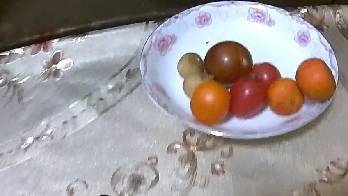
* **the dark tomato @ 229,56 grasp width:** 1.7 inches
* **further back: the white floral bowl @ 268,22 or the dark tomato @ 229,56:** the white floral bowl
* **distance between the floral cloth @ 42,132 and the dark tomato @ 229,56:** 7.3 inches
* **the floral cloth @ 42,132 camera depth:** 10.5 inches
